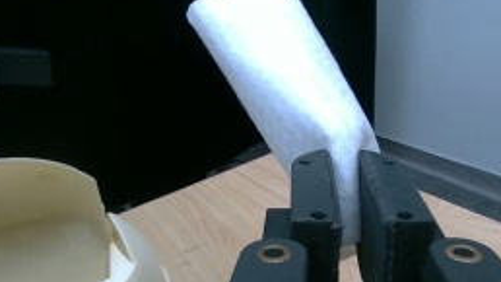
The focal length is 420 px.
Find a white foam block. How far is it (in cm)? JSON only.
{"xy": [251, 20], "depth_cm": 10.9}
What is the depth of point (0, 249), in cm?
20.6
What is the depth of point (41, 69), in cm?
29.6
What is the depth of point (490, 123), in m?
1.555
